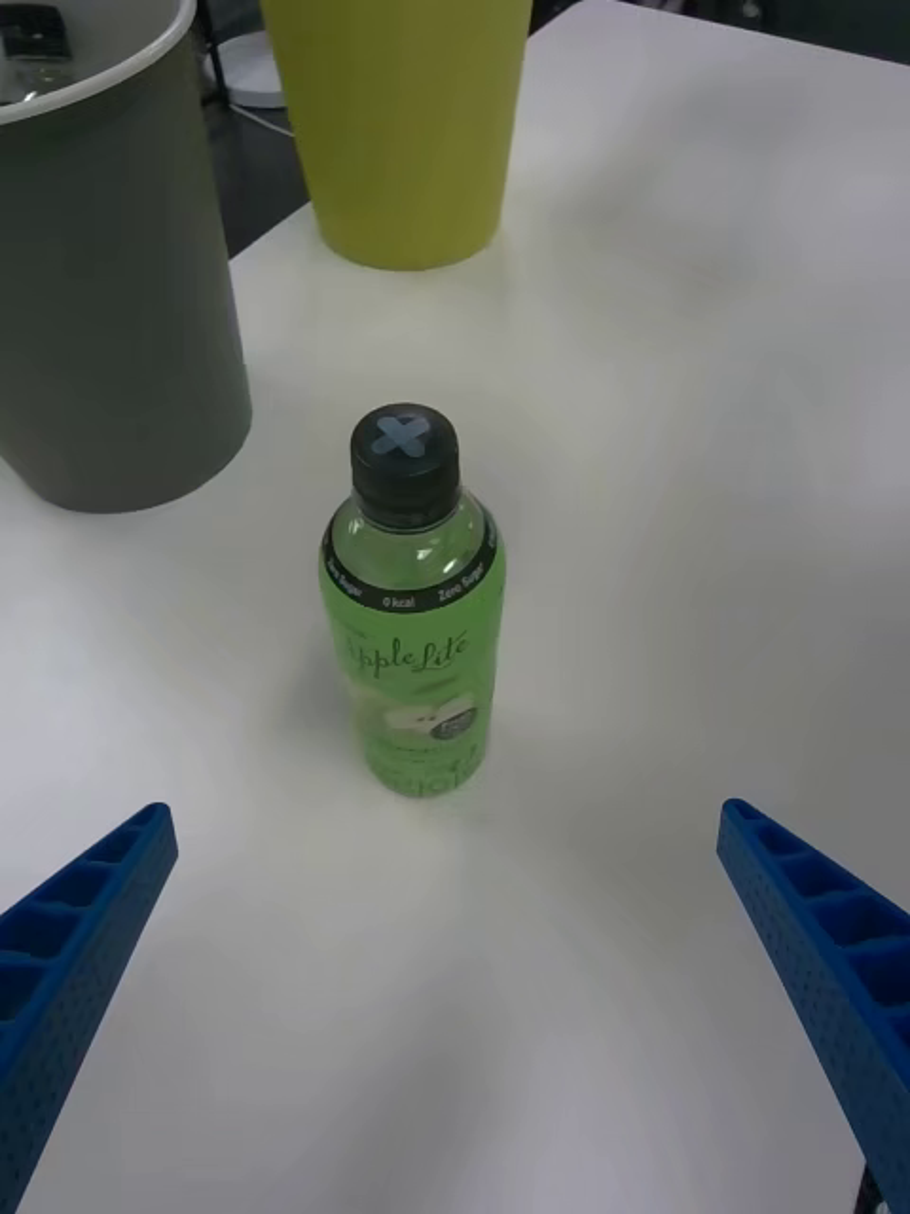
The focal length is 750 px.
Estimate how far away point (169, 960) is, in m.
0.319
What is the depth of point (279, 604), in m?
0.421
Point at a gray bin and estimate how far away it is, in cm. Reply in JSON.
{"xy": [122, 344], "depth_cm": 37.0}
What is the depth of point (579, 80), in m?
0.783
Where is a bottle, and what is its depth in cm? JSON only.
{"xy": [412, 583], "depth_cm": 22.4}
